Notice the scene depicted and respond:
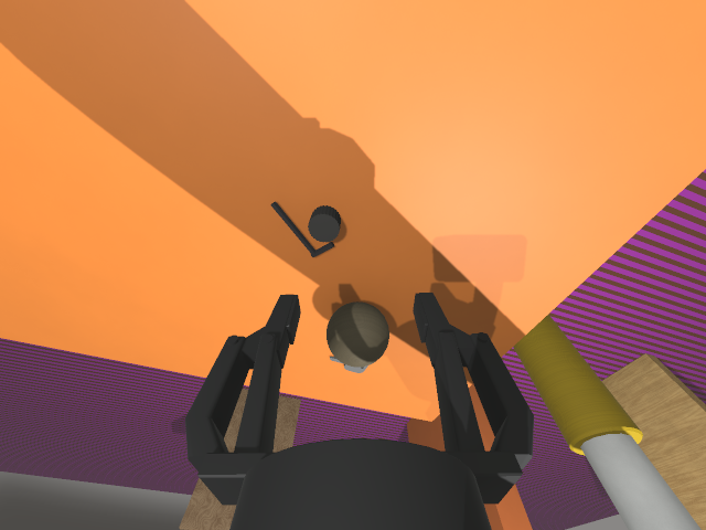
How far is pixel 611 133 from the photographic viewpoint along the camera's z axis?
16.8cm

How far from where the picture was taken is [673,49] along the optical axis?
144mm

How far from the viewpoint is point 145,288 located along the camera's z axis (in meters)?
0.25

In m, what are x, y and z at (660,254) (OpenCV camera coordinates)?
(1.329, -0.045, 1.152)

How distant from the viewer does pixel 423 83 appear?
0.15 metres

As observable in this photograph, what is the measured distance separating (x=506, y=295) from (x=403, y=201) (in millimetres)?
139

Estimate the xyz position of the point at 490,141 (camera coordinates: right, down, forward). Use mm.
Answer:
(89, -80, 172)

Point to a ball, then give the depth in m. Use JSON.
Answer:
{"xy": [357, 334], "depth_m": 0.213}

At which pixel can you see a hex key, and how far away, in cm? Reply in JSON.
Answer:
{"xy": [299, 233], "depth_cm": 21.0}

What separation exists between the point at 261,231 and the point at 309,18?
13.6 centimetres

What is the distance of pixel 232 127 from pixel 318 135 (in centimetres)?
5.5

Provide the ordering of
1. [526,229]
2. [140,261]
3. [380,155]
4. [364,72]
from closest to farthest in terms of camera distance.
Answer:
[364,72], [380,155], [526,229], [140,261]

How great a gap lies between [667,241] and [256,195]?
166.5 centimetres

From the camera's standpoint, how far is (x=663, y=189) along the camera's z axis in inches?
7.37

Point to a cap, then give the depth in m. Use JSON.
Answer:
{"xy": [324, 223], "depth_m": 0.192}

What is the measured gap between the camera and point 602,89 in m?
0.15

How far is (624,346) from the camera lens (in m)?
1.50

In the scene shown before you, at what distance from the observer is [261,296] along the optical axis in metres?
0.26

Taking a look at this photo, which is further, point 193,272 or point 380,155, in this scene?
point 193,272
